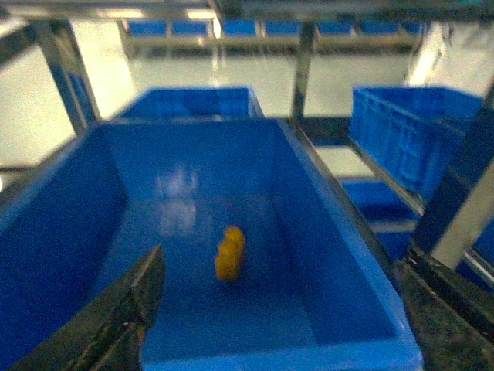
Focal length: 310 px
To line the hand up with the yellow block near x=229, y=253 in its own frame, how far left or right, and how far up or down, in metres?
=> Left 0.038 m, down 0.226 m
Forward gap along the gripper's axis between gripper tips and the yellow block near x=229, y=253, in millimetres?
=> 262 mm
